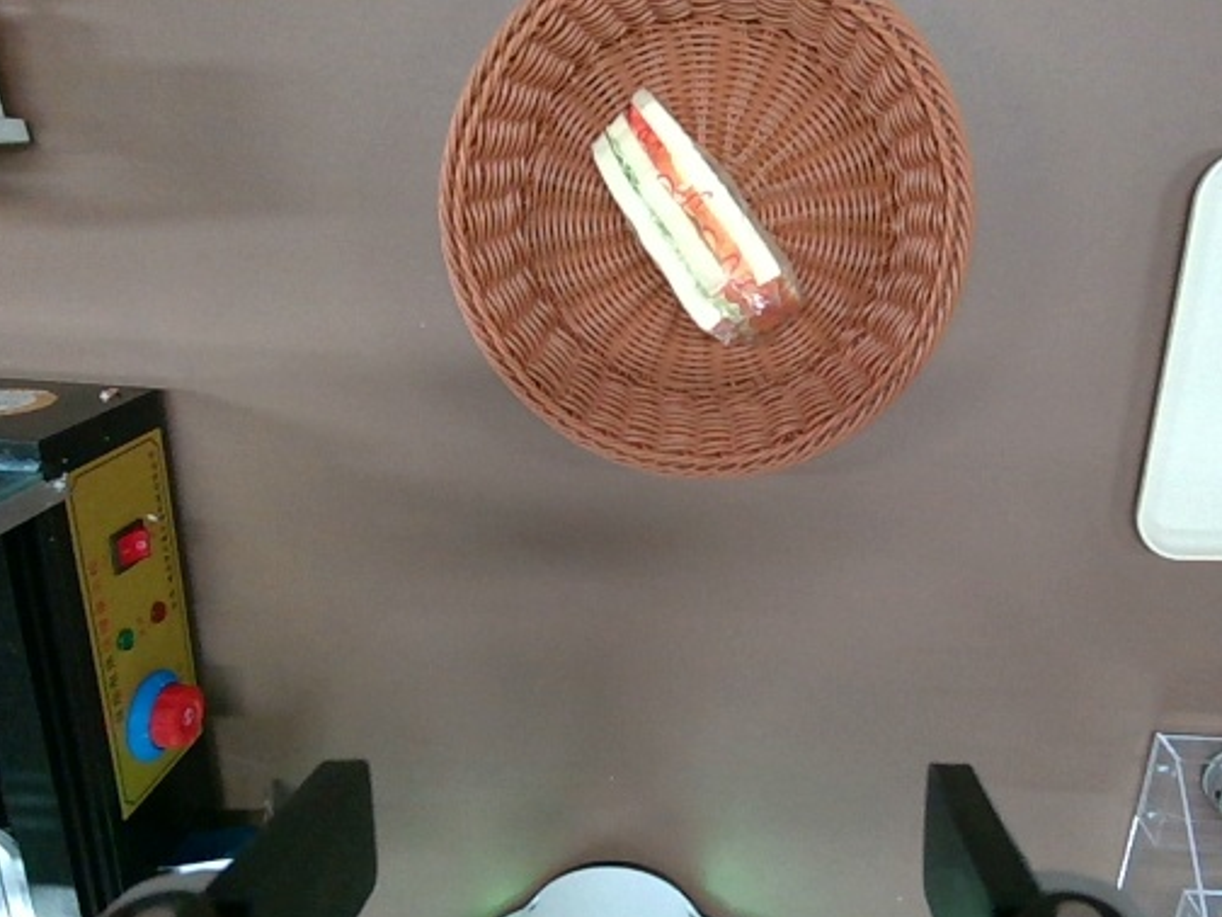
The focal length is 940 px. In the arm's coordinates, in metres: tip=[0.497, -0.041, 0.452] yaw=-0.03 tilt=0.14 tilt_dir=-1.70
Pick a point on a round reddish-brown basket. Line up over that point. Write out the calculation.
Round reddish-brown basket: pixel (527, 343)
Going straight down, the gripper lands at: (712, 344)
Offset right in the image ≈ -0.108 m
Offset up in the image ≈ 0.006 m
Image right, in the arm's axes = (cos(yaw), sin(yaw)) = (cos(-0.03), sin(-0.03)) = (1.000, -0.030)
Image up, in the arm's axes = (-sin(yaw), cos(yaw)) = (0.030, 1.000)
Move = offset right × image right + offset up × image up = -0.108 × (1.000, -0.030) + 0.006 × (0.030, 1.000) = (-0.108, 0.009) m
New position = tip + move = (0.497, -0.041) + (-0.108, 0.009) = (0.389, -0.032) m
Length of the move = √((-0.108)² + 0.009²) = 0.108 m
Lined up before the move (within 0.02 m)? 0.108 ≥ 0.02, so no
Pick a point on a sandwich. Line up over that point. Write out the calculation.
Sandwich: pixel (692, 217)
Going straight down, the gripper lands at: (712, 344)
Offset right in the image ≈ -0.006 m
Offset up in the image ≈ 0.079 m
Image right, in the arm's axes = (cos(yaw), sin(yaw)) = (cos(-0.03), sin(-0.03)) = (1.000, -0.030)
Image up, in the arm's axes = (-sin(yaw), cos(yaw)) = (0.030, 1.000)
Move = offset right × image right + offset up × image up = -0.006 × (1.000, -0.030) + 0.079 × (0.030, 1.000) = (-0.004, 0.079) m
New position = tip + move = (0.497, -0.041) + (-0.004, 0.079) = (0.493, 0.038) m
Length of the move = √((-0.004)² + 0.079²) = 0.079 m
Lined up before the move (within 0.02 m)? 0.079 ≥ 0.02, so no
